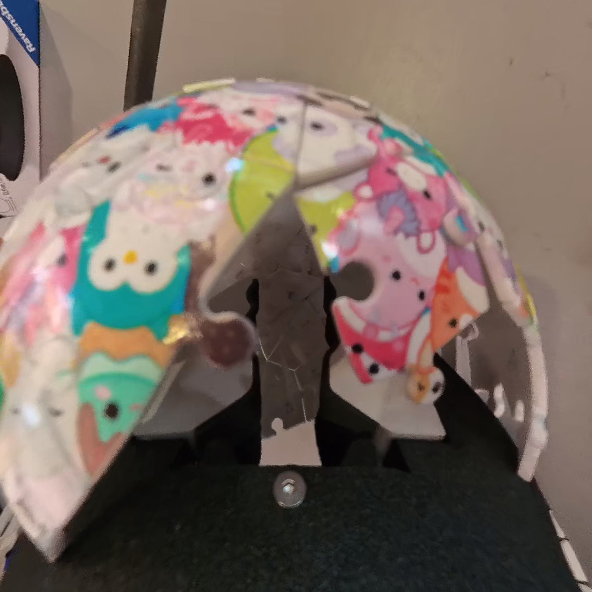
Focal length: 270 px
From the viewpoint of this photo, the surface at (155, 41) is 0.157 metres away.
Of the surface at (300, 284) and the surface at (61, 42), the one with the larger depth is the surface at (61, 42).
Seen from the camera, the surface at (552, 426) lies at a depth of 0.127 metres.
The surface at (468, 12) sits 0.103 metres from the camera.
The extra depth of the surface at (73, 71) over the surface at (242, 529) is 0.143 metres.
